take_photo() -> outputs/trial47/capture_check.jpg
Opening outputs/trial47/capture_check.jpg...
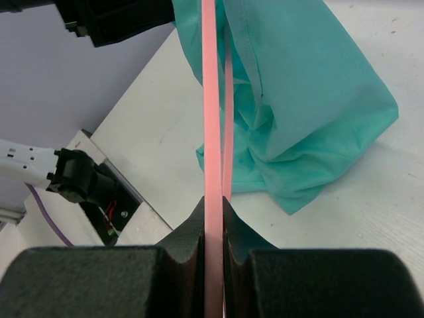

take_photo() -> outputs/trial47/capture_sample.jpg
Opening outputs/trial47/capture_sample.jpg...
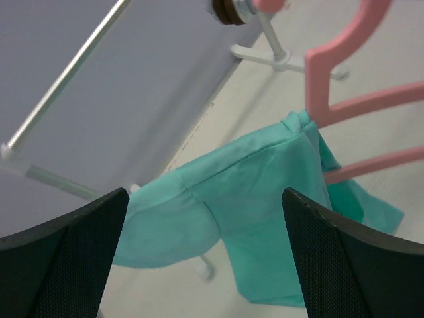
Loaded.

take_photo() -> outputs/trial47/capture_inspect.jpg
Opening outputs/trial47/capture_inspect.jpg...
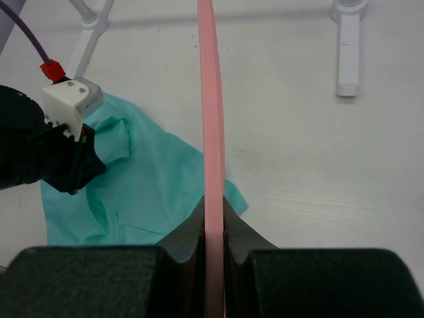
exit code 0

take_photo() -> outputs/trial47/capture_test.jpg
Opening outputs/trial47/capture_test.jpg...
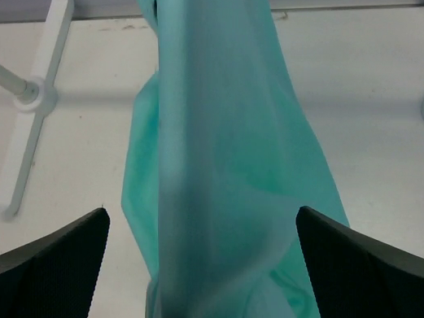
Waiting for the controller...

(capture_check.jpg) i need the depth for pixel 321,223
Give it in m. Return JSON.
{"value_m": 0.362}
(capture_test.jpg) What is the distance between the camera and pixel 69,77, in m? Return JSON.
{"value_m": 0.494}
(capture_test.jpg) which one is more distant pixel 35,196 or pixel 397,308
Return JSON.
{"value": "pixel 35,196"}
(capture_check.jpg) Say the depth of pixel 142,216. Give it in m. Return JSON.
{"value_m": 0.517}
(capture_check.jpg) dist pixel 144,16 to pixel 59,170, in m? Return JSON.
{"value_m": 0.352}
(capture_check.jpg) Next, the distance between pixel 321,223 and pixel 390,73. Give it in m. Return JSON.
{"value_m": 0.258}
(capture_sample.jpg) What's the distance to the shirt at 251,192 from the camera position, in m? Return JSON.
{"value_m": 0.217}
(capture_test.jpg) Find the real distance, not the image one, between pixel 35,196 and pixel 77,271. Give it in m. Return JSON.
{"value_m": 0.398}
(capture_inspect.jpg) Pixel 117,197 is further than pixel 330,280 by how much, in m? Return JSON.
{"value_m": 0.424}
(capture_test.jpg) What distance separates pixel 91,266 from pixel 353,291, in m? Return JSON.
{"value_m": 0.097}
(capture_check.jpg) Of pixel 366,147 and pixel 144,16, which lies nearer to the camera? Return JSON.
{"value": "pixel 144,16"}
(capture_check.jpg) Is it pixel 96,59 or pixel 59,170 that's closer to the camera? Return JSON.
{"value": "pixel 59,170"}
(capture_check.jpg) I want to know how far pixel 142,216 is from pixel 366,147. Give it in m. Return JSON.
{"value_m": 0.408}
